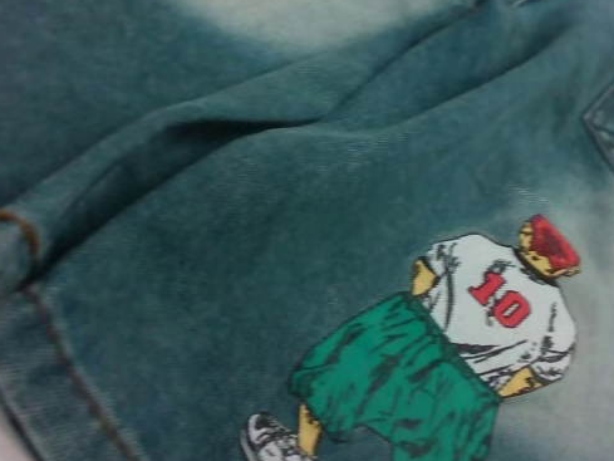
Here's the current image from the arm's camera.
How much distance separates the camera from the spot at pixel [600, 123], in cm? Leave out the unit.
36.0

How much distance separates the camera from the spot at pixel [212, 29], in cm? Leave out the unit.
28.3

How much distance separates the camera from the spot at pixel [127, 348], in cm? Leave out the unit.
20.4

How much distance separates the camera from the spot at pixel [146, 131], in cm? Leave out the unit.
22.1

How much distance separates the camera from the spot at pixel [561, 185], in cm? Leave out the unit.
32.7

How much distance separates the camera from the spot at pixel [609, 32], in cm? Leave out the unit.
34.4

